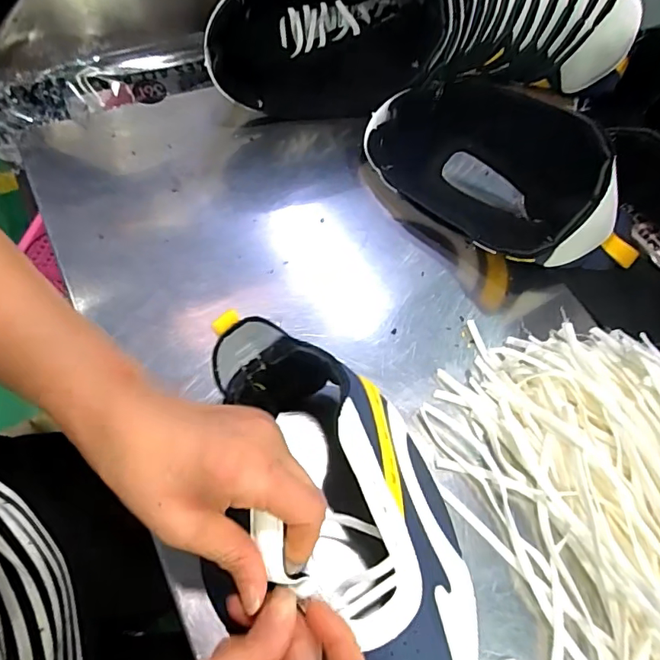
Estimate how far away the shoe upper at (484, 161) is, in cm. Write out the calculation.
Endpoints: (362, 143), (639, 254)
Actual span ≈ 27.0 cm
Apparent span = √((639 − 362)² + (254 − 143)²) = 298 px
Focal length ≈ 490 px
Depth = focal length × actual span ÷ apparent span = 490 × 27.0 ÷ 298 = 44.4 cm
